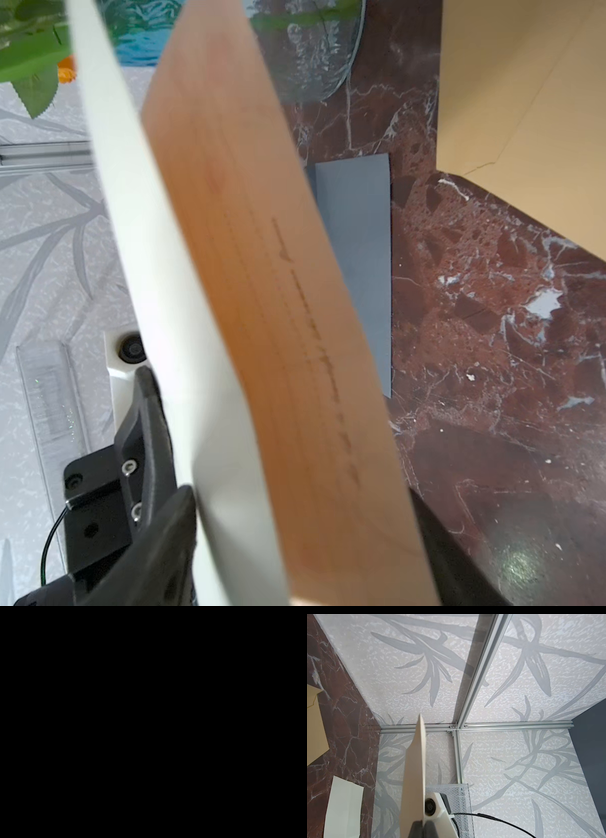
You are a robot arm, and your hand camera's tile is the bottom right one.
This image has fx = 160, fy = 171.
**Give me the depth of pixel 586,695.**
Around 30.0 in.

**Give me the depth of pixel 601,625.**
Around 19.1 in.

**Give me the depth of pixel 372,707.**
Around 25.2 in.

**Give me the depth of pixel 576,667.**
Around 23.9 in.

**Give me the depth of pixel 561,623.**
Around 18.1 in.

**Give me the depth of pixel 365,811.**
Around 19.4 in.

